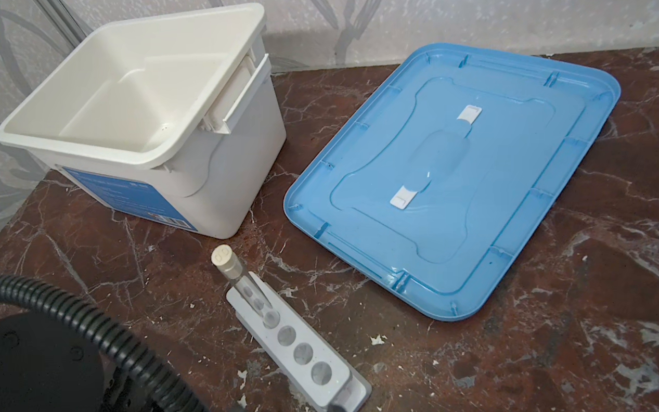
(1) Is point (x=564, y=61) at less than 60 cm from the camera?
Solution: Yes
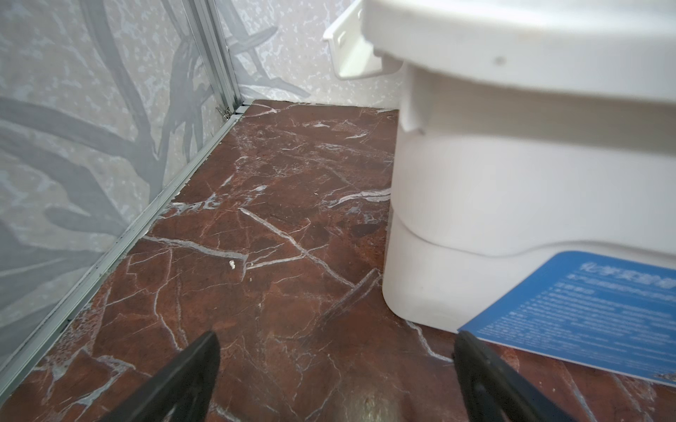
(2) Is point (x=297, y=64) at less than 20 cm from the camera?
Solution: No
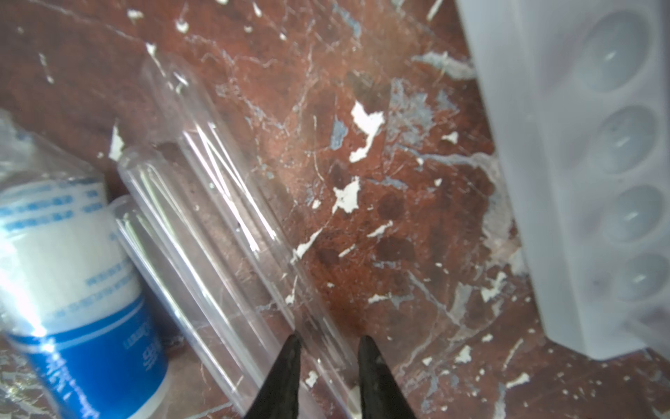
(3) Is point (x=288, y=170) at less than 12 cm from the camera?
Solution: Yes
